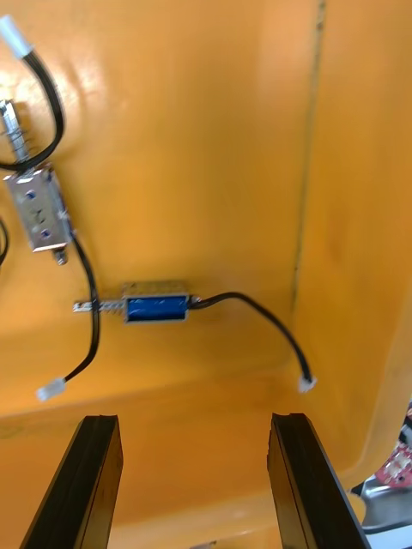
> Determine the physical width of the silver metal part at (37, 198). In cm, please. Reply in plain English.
Around 1.6 centimetres, I'd say.
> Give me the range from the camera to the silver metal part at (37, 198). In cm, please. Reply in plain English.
Estimated at 12.2 centimetres.
